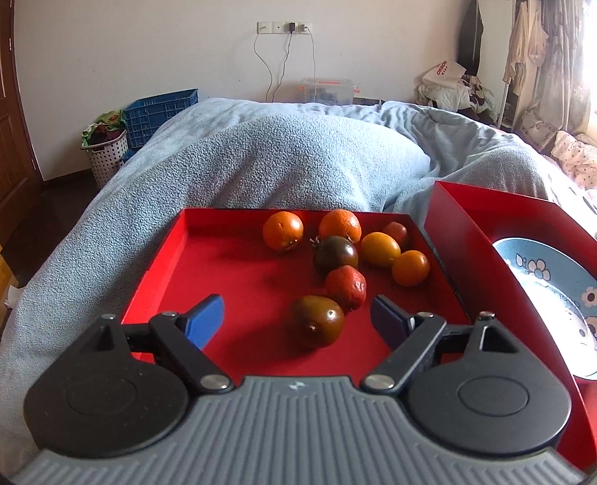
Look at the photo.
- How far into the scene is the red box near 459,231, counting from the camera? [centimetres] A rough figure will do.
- Close to 24 cm.
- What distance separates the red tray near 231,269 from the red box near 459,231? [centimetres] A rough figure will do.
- Approximately 22 cm.
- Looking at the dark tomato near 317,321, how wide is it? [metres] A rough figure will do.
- My estimate is 0.03 m.
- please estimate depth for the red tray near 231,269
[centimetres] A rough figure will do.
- 25 cm from the camera.
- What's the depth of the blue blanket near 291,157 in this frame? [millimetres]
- It's roughly 284 mm from the lens.
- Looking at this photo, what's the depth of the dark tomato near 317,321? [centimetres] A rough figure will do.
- It's 17 cm away.
